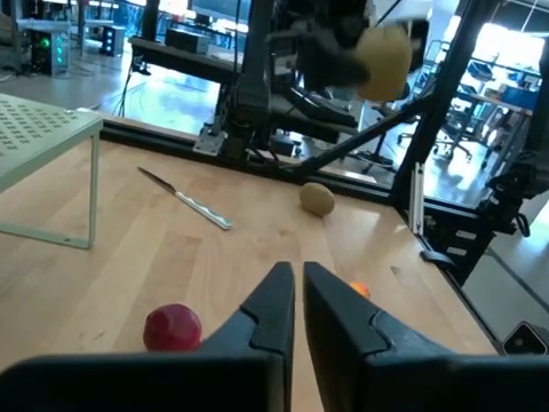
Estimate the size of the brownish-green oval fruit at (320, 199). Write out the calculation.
Actual span ~ 6.0 cm
Opposite edges: (300, 199), (334, 199)
Span in pixels = 334 - 300 = 34 px
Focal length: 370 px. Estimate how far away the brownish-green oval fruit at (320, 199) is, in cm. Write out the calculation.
Distance = focal length * actual span / span in pixels = 370 * 6.0 / 34 = 65.3 cm
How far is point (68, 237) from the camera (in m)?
0.43
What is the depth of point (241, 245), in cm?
51.6
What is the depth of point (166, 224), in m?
0.51
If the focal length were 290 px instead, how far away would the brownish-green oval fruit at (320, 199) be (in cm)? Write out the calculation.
Distance = focal length * actual span / span in pixels = 290 * 6.0 / 34 = 51.2 cm
